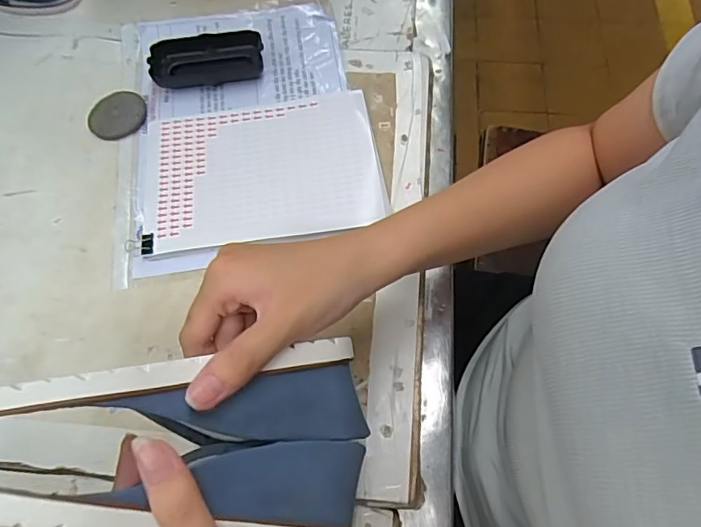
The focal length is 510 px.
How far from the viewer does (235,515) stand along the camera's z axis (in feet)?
0.75

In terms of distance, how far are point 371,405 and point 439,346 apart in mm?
82

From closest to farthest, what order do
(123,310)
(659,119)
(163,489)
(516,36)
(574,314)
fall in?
1. (163,489)
2. (574,314)
3. (659,119)
4. (123,310)
5. (516,36)

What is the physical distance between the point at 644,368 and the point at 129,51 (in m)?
0.55

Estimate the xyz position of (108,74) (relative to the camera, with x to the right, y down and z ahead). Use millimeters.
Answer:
(-254, -198, 532)

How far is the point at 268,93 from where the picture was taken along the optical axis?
0.51m

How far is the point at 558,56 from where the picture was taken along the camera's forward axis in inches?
62.09

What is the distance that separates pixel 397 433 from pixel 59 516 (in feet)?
0.76

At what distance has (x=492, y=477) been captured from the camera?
38.3cm

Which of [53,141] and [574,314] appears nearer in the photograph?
[574,314]

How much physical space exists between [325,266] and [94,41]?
17.63 inches

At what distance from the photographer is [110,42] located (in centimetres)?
55.3

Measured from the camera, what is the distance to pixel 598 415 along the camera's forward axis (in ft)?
0.70

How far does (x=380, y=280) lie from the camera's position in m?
0.30

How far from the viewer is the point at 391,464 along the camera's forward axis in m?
0.36

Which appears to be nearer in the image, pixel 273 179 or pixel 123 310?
pixel 123 310

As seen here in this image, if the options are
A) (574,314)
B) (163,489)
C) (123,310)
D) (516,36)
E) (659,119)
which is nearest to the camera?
(163,489)

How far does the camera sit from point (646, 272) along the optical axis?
0.21 meters

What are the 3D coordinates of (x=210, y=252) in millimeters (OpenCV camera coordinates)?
(-119, -9, 432)

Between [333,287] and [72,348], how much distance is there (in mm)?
250

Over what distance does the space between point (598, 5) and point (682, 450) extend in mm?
1878

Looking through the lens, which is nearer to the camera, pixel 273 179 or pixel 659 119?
pixel 659 119

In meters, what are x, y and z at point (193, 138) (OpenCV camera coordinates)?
(-0.150, -0.119, 0.485)
